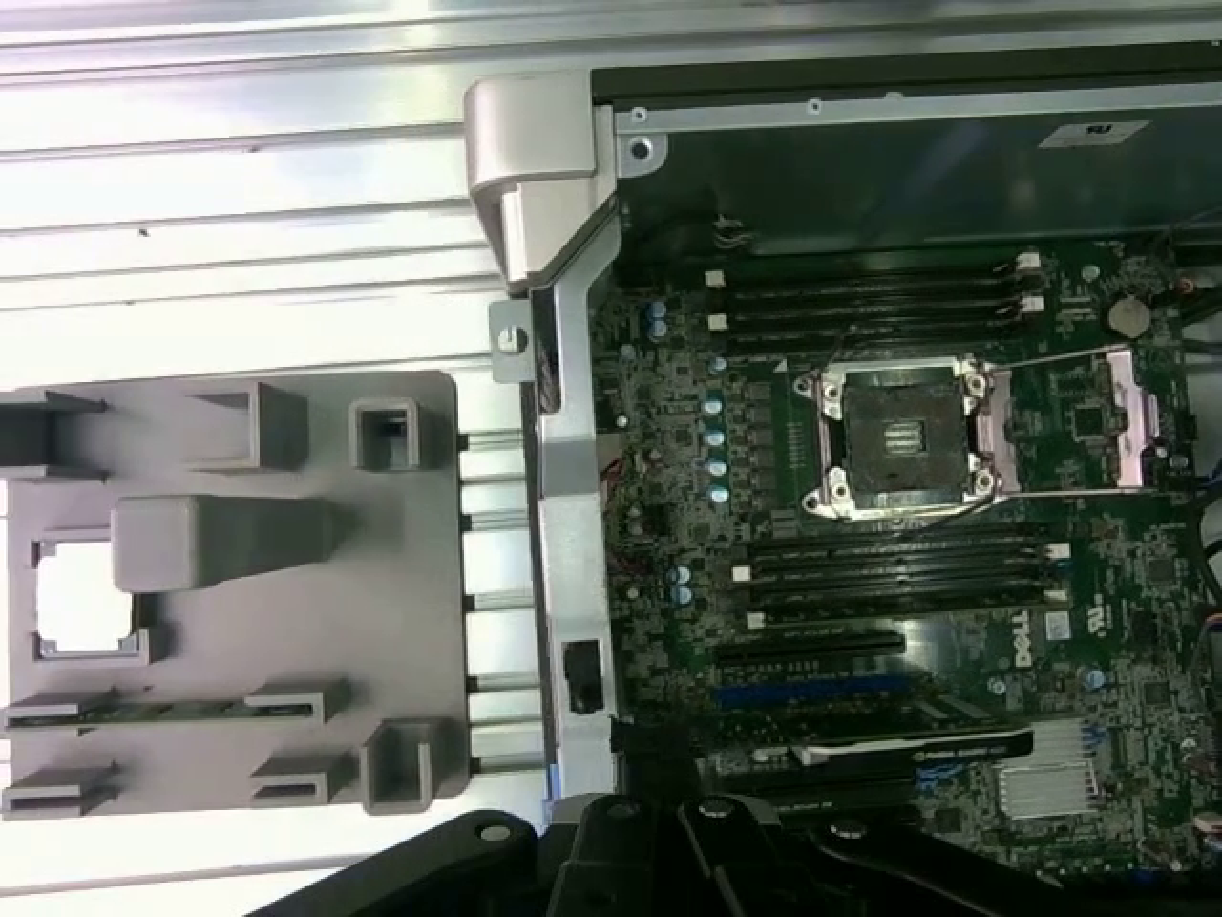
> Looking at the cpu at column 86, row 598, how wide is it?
4.3 centimetres
